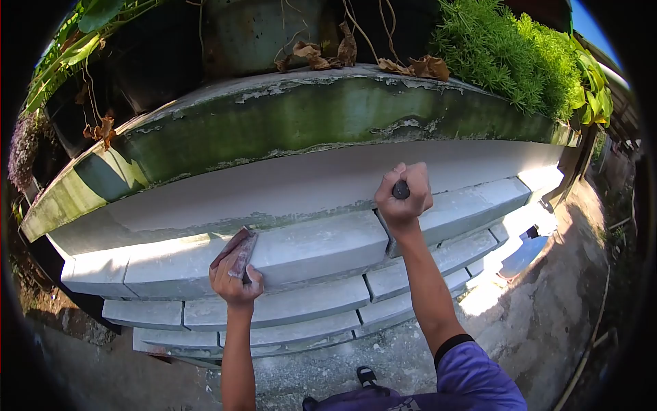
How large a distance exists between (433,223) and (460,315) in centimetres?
159.6

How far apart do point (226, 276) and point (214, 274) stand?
1.03 inches

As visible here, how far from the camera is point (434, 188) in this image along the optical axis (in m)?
0.463

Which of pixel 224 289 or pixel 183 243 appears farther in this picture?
pixel 183 243

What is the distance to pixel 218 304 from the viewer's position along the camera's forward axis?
1.763 feet

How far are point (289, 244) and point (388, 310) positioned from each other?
25.47 inches

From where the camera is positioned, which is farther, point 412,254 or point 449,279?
point 449,279

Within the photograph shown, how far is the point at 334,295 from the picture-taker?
1.865 feet

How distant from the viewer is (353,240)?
0.374 meters

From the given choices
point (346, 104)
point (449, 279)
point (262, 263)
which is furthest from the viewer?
point (449, 279)

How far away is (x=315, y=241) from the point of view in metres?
0.377

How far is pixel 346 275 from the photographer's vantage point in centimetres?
59.5

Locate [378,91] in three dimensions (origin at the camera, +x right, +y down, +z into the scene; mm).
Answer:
(49, -113, 181)

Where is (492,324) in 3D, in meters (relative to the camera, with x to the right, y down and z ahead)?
(1.410, 1.006, 1.176)

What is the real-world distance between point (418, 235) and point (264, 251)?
270mm

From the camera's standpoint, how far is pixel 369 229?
1.289 feet

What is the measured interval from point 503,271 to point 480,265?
3.369 ft

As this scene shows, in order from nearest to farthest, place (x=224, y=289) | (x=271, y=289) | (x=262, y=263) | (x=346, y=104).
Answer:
1. (x=346, y=104)
2. (x=224, y=289)
3. (x=262, y=263)
4. (x=271, y=289)

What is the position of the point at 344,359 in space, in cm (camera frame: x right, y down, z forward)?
(10.8, 107.2, 119.9)

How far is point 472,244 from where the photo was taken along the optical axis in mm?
672

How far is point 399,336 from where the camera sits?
1.294 m

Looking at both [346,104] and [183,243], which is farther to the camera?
[183,243]

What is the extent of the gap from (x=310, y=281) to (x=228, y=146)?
19.00 inches
